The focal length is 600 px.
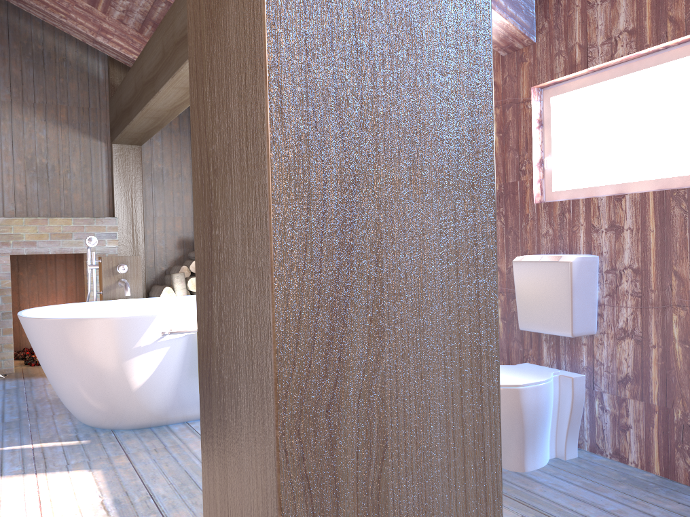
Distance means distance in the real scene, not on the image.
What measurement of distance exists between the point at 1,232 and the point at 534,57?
4350mm

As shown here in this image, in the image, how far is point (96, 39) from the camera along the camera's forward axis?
4.88 metres

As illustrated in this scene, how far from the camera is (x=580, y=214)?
2.77m

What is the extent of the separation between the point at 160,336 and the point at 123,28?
306 cm

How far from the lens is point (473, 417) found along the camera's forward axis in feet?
2.04

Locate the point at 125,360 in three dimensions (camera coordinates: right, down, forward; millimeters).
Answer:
(-1136, 528, 3112)

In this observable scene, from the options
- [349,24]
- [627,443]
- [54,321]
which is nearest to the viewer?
[349,24]

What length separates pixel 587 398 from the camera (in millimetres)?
2775

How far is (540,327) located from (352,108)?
8.04ft

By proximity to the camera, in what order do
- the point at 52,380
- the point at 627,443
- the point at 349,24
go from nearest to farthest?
the point at 349,24 < the point at 627,443 < the point at 52,380

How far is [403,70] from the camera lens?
1.90 ft

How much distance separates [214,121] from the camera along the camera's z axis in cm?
65

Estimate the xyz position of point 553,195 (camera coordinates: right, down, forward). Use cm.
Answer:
(103, -31, 299)

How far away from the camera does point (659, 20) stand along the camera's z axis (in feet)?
7.89

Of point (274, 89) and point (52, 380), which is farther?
point (52, 380)

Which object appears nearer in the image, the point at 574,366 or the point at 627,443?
the point at 627,443

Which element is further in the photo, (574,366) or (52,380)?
(52,380)

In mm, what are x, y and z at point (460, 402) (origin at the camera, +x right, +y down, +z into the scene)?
(117, 147, 613)

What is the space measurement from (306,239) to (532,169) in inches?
107

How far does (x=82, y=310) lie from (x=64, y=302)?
2.81m

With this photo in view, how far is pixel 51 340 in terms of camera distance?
121 inches

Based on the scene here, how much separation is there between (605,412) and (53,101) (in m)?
5.06

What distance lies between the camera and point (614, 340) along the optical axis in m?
2.63
